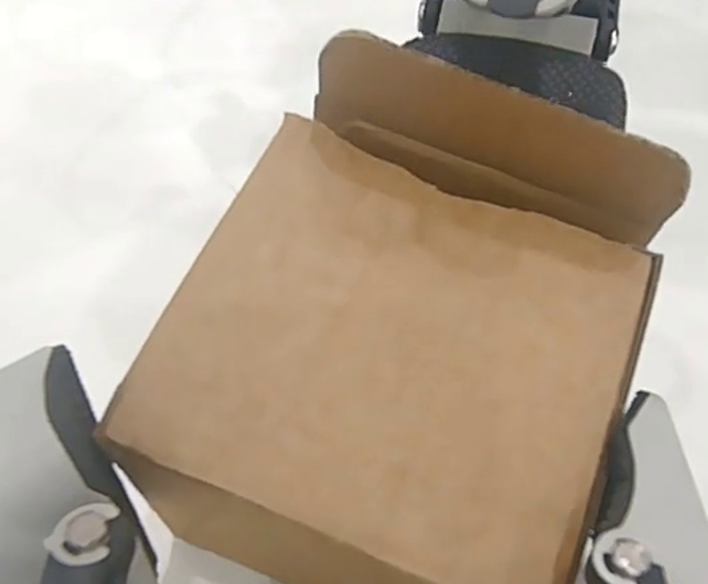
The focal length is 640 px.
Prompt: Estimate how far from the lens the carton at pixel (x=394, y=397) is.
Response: 4.1 in

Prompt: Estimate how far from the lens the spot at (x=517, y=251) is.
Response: 5.0 in

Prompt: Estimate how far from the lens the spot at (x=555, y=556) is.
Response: 3.7 in

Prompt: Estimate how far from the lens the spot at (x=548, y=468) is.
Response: 3.9 in

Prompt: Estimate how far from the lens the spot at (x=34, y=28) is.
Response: 12.8 in

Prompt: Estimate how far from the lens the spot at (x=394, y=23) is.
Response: 14.9 in

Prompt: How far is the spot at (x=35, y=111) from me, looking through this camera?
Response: 11.1 in

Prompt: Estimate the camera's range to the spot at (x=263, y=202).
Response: 5.2 in

